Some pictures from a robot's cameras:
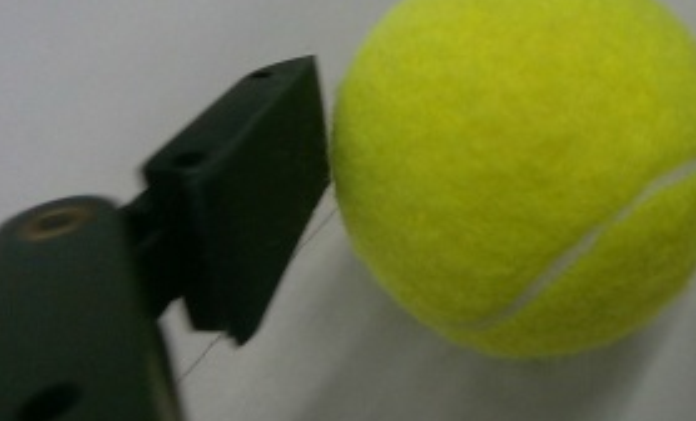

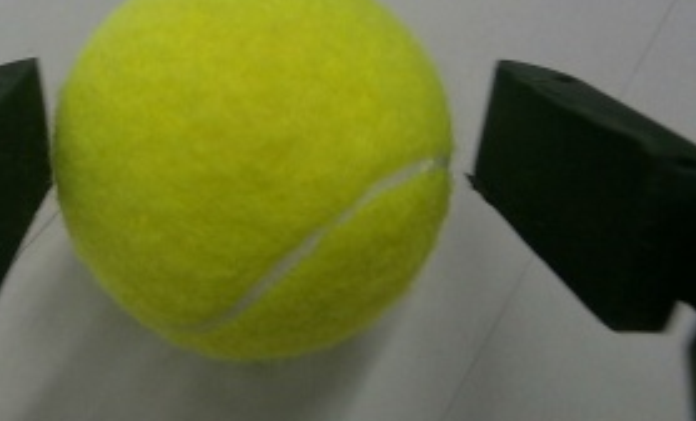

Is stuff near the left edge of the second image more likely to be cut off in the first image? No
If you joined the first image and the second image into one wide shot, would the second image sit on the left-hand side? No
